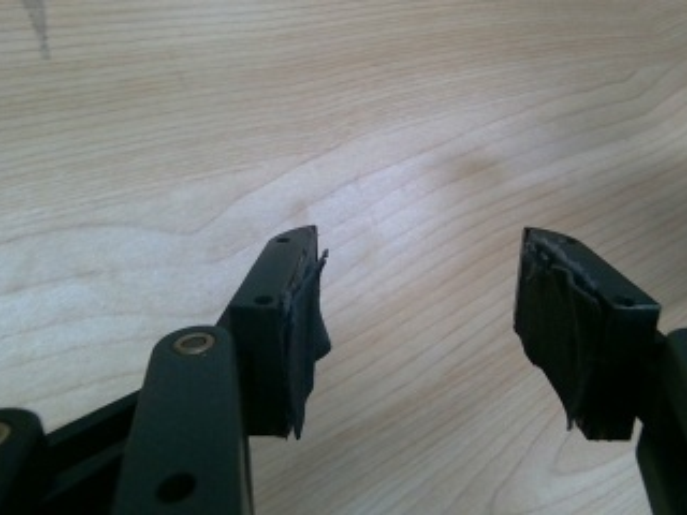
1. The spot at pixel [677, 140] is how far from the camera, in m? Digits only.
0.213
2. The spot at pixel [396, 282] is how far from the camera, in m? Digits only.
0.155
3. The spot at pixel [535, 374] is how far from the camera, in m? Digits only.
0.160
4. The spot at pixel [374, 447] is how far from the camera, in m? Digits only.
0.139
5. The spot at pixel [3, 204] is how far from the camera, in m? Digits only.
0.131
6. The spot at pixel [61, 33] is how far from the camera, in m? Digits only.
0.148
